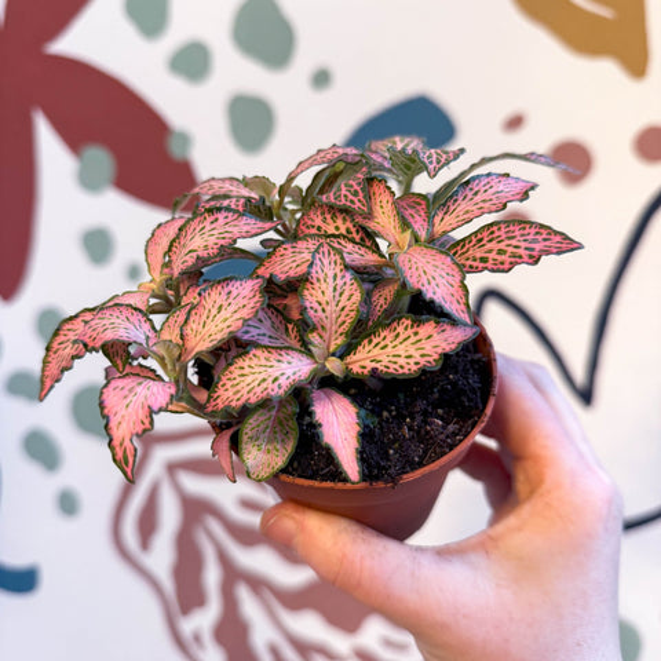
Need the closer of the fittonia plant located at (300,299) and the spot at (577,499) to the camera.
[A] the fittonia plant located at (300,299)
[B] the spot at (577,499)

[A]

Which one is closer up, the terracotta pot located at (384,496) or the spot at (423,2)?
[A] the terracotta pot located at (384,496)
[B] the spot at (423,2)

[A]

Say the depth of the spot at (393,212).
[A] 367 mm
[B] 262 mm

[B]

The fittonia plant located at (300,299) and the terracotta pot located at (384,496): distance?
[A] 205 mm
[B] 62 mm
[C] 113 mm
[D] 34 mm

[B]

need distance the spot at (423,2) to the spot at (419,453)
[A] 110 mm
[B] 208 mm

[B]

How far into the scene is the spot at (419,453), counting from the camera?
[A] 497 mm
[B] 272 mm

[B]

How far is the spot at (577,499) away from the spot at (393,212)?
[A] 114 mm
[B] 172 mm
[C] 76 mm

[A]

